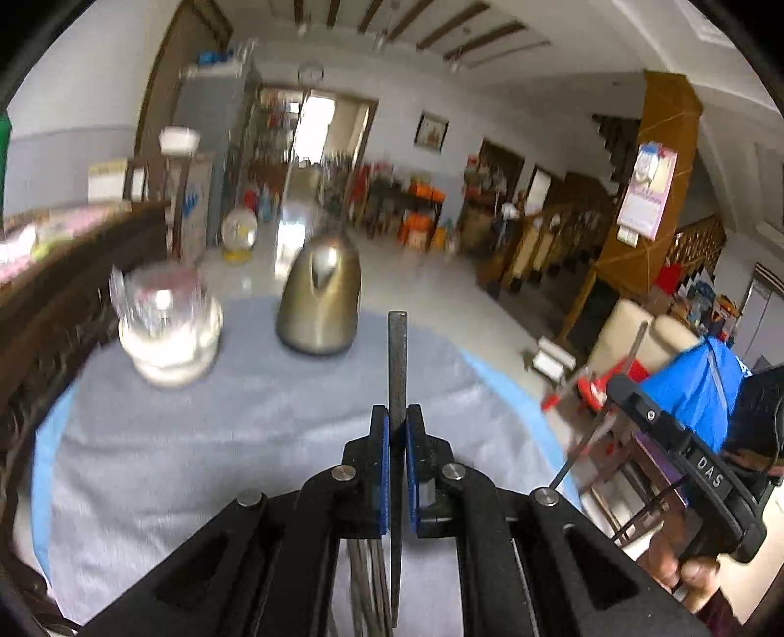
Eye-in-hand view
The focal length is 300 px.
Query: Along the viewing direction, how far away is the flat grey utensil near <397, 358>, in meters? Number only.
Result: 0.117
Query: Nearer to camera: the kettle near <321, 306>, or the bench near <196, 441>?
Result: bench
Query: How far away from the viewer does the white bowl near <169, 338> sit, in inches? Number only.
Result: 13.8
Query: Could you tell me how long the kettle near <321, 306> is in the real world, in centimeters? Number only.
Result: 21.8
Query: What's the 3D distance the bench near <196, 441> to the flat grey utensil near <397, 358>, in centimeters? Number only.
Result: 33.0
